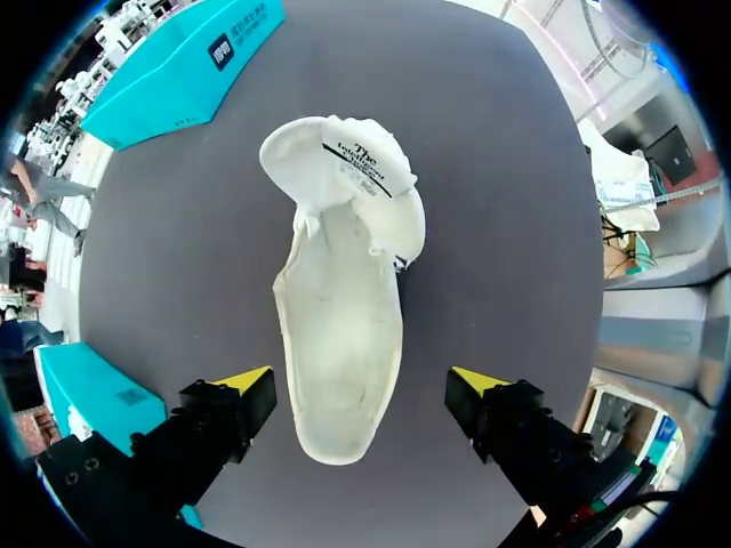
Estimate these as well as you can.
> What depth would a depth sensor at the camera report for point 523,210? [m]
0.247 metres
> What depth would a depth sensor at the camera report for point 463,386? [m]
0.086 metres
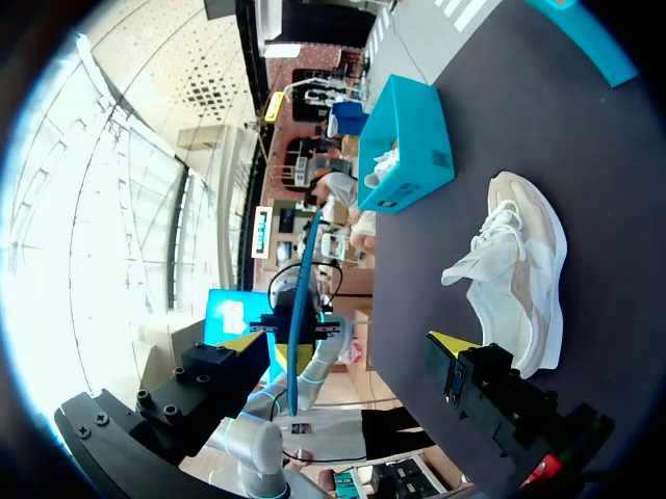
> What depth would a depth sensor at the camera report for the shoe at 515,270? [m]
0.176 metres
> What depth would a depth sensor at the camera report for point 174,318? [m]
4.439 metres
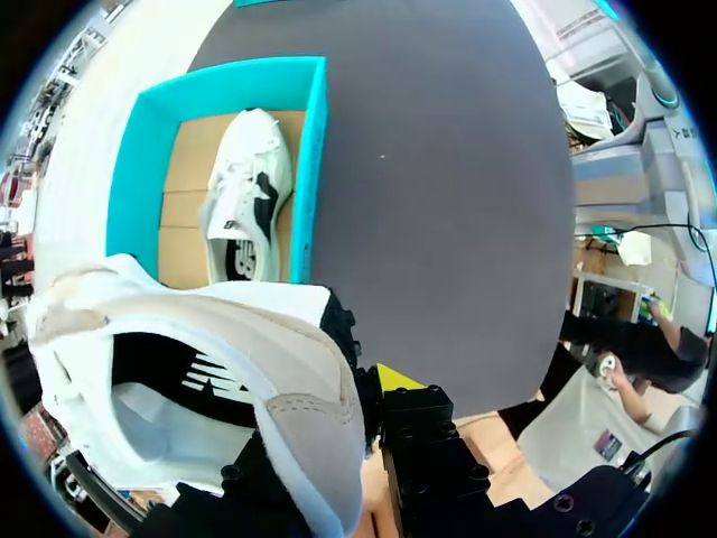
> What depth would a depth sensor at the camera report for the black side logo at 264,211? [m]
0.274 metres
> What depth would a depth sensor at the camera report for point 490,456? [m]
1.572 metres
